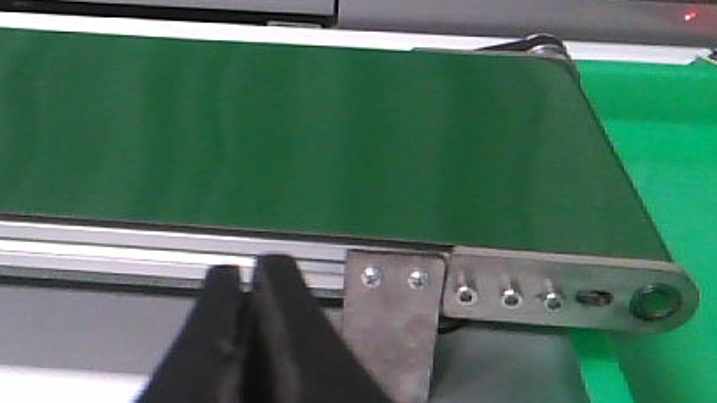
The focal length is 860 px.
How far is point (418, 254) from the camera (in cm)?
28.5
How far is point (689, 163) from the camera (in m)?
0.444
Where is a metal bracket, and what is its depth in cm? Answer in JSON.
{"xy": [391, 289], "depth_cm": 29.2}
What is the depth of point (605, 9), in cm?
56.3
